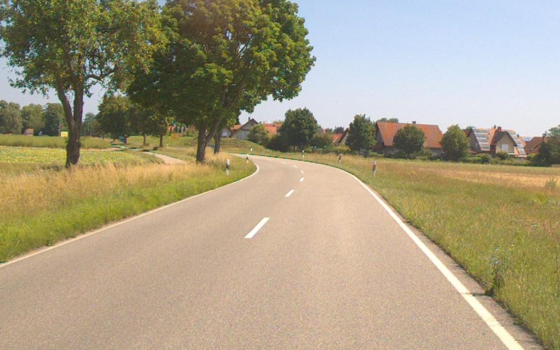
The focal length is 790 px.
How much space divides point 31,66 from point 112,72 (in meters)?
5.31

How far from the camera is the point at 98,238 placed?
13785mm

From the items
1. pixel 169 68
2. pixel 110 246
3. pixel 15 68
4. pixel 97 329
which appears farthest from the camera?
pixel 169 68

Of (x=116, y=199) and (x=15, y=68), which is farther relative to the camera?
(x=15, y=68)

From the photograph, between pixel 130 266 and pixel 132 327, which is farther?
pixel 130 266

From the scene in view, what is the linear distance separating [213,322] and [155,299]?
1387mm

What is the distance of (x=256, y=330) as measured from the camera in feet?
22.5

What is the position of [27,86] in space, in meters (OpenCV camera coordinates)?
(-7.53, -2.54, 24.27)

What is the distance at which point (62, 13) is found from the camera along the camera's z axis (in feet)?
77.3

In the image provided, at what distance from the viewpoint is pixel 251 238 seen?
45.1ft

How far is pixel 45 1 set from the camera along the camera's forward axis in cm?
2386

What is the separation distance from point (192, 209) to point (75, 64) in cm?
706

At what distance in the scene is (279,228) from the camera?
1510 cm

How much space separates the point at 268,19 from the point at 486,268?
38.3m

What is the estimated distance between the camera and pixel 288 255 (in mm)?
11475

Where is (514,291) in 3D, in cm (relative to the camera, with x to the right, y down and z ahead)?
(231, 110, 768)

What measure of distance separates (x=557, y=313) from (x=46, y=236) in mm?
8925

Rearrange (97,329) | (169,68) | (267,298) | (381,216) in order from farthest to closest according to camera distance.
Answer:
(169,68)
(381,216)
(267,298)
(97,329)

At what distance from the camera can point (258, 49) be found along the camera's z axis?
5134 cm

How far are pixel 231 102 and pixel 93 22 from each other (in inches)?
1001

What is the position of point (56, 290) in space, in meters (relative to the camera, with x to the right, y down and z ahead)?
(-2.41, 1.19, 8.87)

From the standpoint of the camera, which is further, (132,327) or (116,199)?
(116,199)

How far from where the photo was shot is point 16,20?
2498 centimetres
